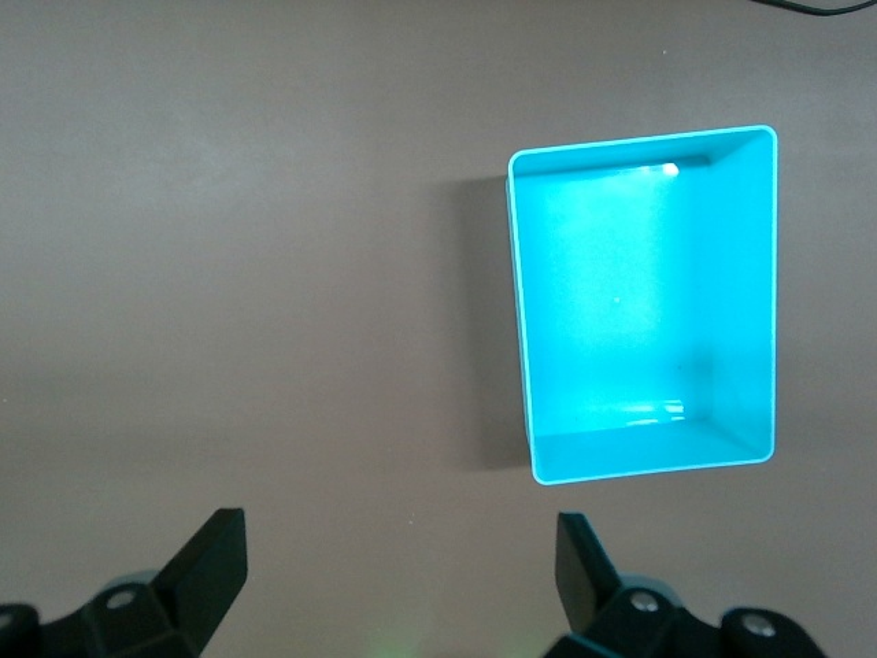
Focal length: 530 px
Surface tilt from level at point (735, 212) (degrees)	85
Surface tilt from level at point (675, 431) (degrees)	84
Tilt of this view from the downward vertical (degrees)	10
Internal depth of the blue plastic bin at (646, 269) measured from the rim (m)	0.097
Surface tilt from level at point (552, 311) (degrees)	1
